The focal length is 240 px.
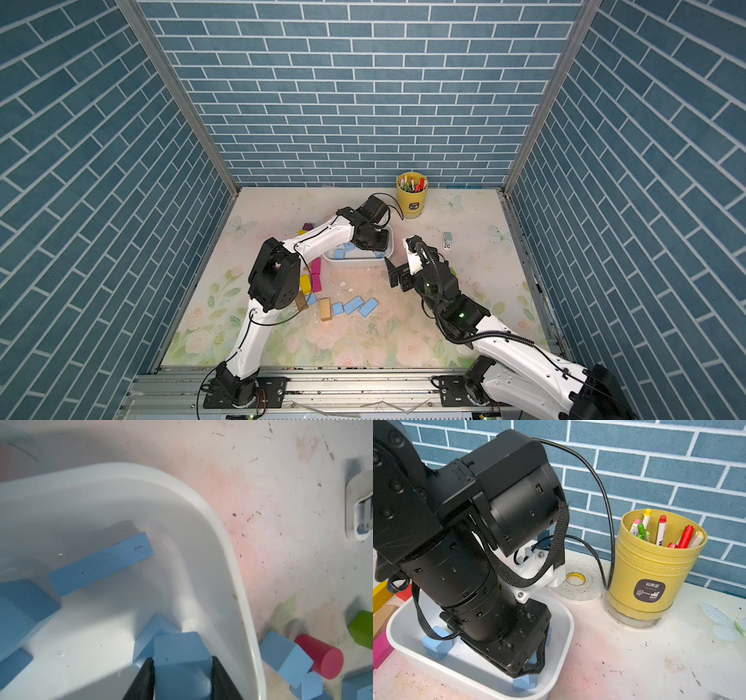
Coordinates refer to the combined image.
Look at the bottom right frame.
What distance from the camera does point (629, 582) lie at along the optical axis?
39.2 centimetres

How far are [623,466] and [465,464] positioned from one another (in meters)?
0.42

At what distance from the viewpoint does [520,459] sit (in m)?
0.16

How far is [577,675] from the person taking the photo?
354mm

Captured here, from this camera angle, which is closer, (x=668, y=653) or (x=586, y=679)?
(x=586, y=679)

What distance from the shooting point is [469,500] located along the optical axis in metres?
0.14

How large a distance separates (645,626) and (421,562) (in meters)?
0.39

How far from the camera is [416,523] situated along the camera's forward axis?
12.3 centimetres

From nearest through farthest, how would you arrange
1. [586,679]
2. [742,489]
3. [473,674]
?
[473,674], [586,679], [742,489]

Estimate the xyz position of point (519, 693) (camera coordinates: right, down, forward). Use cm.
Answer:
(-5.6, 17.1, 31.7)

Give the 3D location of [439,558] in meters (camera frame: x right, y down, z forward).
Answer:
(-0.078, -0.001, 0.147)

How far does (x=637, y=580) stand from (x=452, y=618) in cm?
28.0

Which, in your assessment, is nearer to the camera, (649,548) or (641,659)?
(649,548)

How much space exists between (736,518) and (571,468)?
0.31 m

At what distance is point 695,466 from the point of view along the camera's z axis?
47.9cm

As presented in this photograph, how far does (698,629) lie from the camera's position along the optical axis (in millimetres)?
459

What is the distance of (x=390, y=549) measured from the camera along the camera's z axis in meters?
0.12

